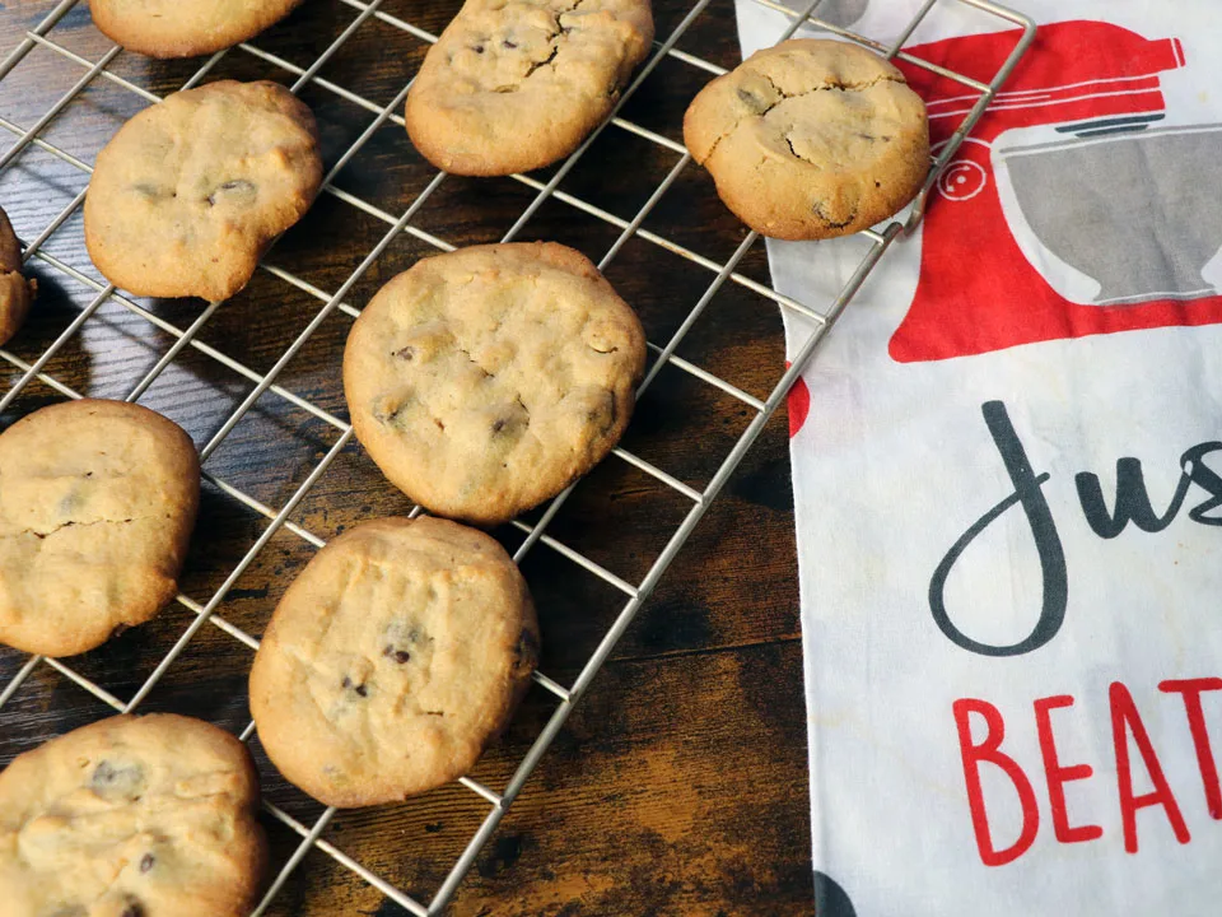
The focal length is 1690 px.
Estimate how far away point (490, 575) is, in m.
0.364
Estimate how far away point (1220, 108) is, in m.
0.436
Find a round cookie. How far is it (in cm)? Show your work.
Location: (493, 377)
Opposite edges: (360, 437), (633, 313)
Size in the image = √((633 - 360)² + (437 - 313)²) = 300 px
Physical size ≈ 6.8 cm
Depth = focal length × physical size / size in the image = 1690 × 6.8 / 300 = 38.3 cm
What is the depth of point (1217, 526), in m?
0.390
